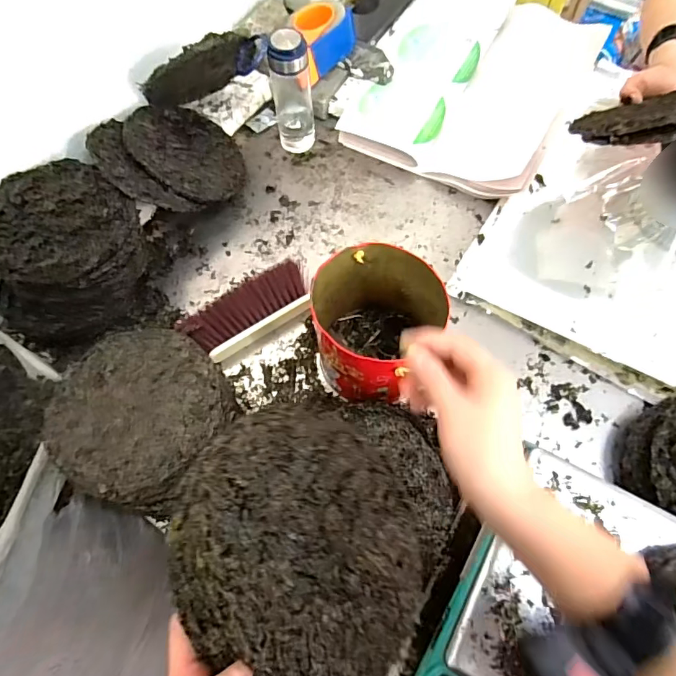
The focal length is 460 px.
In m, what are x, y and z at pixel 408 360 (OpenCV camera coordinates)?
(0.053, 0.017, 0.347)

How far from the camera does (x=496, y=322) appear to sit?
2.450ft

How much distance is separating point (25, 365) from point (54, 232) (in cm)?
19.2

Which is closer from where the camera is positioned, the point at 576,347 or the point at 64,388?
the point at 64,388

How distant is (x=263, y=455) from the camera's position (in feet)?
1.134

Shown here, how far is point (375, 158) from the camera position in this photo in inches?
34.94

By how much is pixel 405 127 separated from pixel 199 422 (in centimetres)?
66.2

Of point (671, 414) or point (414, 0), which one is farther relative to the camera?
point (414, 0)

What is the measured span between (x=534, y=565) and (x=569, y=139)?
0.785m

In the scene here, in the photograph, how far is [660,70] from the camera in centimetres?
70.6

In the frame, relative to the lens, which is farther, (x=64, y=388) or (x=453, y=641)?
(x=64, y=388)

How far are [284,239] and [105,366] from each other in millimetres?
379

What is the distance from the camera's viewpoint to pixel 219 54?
757mm

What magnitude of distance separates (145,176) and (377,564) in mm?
658

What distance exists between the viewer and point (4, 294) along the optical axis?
721 mm

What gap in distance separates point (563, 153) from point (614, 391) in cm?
42.5

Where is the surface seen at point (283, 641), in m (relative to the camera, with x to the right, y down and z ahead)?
(-0.033, 0.185, 0.277)

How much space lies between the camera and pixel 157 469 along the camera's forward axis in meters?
0.494

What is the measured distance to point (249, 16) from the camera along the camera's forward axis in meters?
0.903

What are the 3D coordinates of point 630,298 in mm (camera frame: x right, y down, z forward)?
(448, -60, 712)

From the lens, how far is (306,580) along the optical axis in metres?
0.313

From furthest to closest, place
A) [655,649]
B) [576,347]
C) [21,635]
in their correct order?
[576,347], [21,635], [655,649]

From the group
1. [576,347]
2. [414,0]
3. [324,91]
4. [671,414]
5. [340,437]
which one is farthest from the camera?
[414,0]
